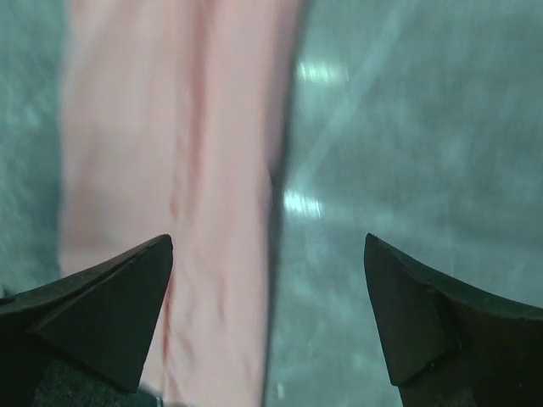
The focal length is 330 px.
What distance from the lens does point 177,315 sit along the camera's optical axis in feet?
0.995

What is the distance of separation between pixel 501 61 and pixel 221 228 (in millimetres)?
210

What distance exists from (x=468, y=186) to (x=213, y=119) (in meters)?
0.176

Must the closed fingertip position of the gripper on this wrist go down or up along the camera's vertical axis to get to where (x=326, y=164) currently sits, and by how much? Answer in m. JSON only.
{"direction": "up", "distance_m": 0.044}

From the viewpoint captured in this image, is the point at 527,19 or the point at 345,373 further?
the point at 345,373

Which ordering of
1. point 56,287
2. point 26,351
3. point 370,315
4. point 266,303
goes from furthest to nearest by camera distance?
1. point 266,303
2. point 370,315
3. point 56,287
4. point 26,351

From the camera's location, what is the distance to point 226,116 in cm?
24.1

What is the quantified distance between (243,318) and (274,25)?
0.730 feet

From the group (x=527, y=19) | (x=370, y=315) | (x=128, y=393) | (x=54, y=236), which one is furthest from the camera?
(x=54, y=236)

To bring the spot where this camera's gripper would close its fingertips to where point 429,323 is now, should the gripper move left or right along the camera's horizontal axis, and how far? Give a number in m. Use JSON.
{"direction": "right", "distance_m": 0.043}

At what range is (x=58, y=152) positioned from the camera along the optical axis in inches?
12.40

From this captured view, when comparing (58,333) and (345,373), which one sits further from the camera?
(345,373)

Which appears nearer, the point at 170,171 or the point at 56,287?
the point at 56,287

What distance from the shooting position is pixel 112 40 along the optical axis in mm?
262

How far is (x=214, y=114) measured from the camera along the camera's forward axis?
245mm

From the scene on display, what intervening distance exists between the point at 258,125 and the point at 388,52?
9.4cm

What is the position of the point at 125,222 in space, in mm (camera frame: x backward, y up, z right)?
(-304, -19, -140)

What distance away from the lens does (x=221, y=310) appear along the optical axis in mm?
284

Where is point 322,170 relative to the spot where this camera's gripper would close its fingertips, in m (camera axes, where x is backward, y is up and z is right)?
(-0.076, 0.040, 0.035)

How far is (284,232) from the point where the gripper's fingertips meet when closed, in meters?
0.098

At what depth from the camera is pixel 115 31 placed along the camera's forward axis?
25.9 cm

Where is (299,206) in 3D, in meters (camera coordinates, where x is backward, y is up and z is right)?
(-0.238, -0.003, 0.015)

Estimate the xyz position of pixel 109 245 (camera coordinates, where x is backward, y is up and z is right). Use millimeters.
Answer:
(-319, -42, -162)

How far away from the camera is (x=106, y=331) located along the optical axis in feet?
0.307

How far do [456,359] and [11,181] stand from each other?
432 mm

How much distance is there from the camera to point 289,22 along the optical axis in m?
0.210
